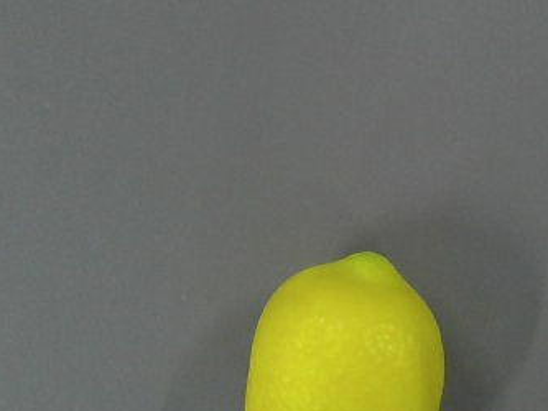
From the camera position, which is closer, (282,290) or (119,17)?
(282,290)

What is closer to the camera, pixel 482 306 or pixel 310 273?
pixel 310 273

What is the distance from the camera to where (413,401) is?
207mm

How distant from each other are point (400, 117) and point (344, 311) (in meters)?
0.081

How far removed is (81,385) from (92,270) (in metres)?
0.040

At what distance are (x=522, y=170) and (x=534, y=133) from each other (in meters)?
0.013

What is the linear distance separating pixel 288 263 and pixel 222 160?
4.2cm

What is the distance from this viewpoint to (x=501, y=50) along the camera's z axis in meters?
0.253

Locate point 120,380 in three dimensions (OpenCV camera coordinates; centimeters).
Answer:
(-5.3, 6.1, 27.2)

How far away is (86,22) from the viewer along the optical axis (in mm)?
268

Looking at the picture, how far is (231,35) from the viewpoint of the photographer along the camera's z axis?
0.263 metres

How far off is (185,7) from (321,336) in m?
0.126

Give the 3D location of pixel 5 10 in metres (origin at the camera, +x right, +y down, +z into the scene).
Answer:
(-0.091, -0.067, 0.271)

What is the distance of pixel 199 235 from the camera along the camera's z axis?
0.877 ft

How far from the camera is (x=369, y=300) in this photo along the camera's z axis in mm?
211

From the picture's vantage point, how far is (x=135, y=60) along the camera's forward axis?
10.51 inches

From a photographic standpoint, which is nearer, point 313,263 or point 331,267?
point 331,267

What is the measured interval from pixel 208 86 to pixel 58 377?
0.372ft

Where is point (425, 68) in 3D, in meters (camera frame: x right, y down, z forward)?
(0.051, -0.047, 0.256)

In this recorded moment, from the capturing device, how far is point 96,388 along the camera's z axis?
273mm

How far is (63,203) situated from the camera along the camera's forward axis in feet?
0.892
